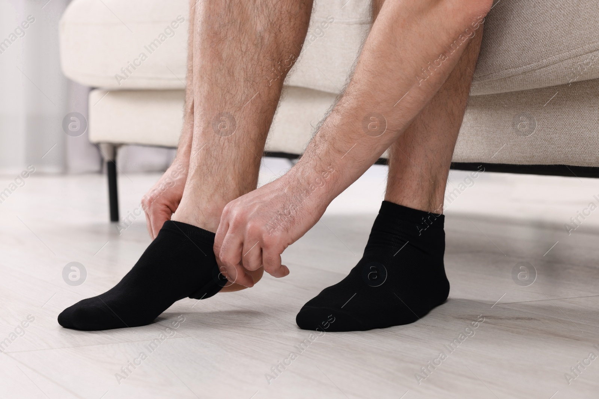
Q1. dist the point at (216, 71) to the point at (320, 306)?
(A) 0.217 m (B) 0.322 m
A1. (B)

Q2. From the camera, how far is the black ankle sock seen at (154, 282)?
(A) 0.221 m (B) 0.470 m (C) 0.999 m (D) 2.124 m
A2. (C)

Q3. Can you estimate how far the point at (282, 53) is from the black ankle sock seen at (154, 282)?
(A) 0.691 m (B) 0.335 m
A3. (B)

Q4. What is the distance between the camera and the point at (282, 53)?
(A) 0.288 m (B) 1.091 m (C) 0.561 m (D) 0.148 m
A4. (B)

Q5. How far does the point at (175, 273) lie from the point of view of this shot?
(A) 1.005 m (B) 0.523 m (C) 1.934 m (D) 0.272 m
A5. (A)

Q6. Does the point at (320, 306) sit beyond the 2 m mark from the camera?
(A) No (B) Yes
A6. (A)

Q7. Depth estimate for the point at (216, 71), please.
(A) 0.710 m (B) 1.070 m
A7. (B)

